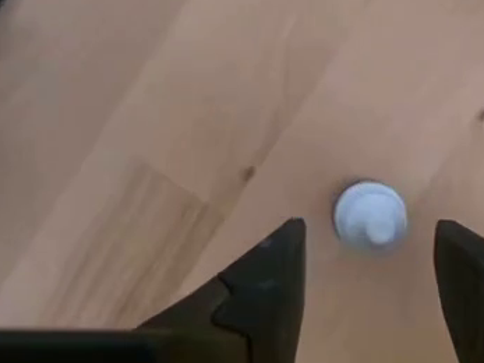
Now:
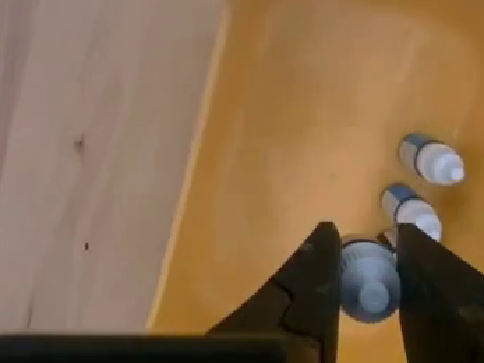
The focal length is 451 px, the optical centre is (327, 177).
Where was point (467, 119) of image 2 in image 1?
out of view
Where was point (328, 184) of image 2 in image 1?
out of view
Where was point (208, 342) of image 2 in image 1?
on the gripper
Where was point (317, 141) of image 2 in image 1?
out of view
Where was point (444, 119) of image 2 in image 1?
out of view
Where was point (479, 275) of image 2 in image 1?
on the gripper
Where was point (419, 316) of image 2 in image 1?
on the gripper
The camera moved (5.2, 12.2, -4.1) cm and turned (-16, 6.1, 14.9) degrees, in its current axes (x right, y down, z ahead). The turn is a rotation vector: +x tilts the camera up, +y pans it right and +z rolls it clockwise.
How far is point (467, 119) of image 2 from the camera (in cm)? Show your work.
In image 1: out of view, so can't triangulate
Depth by eye ≈ 23.2 cm
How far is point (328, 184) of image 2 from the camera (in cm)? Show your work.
In image 1: out of view, so can't triangulate
Depth by eye ≈ 22.9 cm
